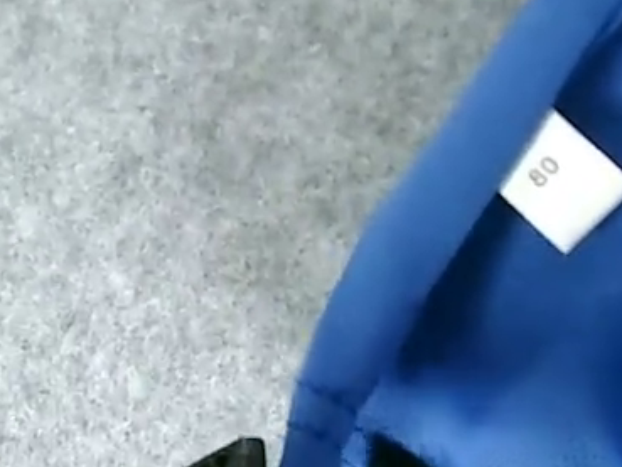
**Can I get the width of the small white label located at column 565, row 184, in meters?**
Something like 0.016m.

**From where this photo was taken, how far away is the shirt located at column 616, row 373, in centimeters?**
The depth is 12.3cm.

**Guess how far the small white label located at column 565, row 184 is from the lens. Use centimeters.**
Depth: 12.1cm.

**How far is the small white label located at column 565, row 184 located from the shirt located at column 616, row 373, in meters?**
0.031m

